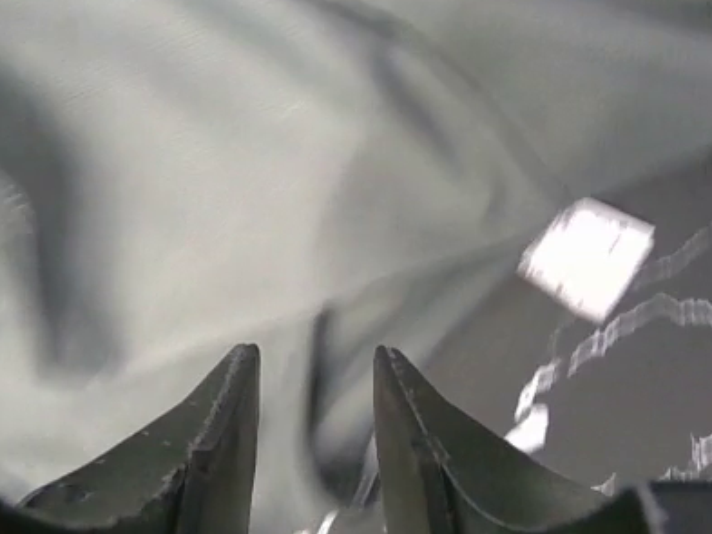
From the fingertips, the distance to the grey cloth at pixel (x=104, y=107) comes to 98 millimeters.
